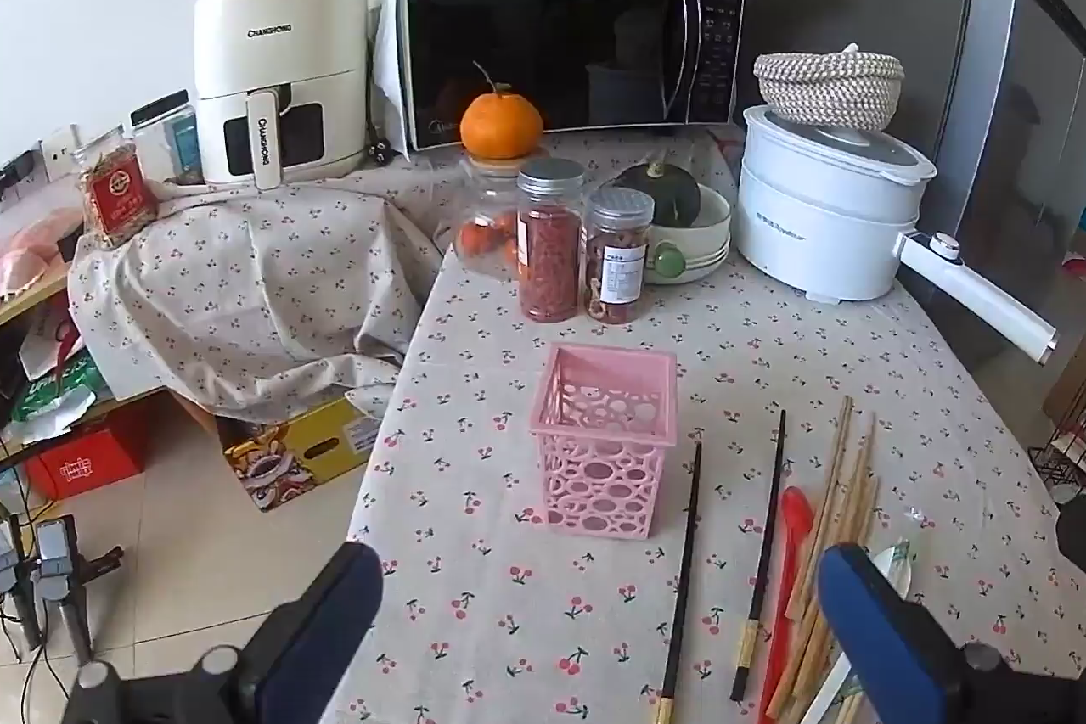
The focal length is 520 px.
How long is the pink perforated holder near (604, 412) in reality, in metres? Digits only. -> 0.118
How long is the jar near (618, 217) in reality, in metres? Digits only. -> 0.129
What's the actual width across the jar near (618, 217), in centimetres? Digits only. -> 5.5
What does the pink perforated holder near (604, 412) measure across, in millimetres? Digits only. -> 71
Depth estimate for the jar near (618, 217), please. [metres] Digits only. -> 0.423
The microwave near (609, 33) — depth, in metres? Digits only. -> 0.522
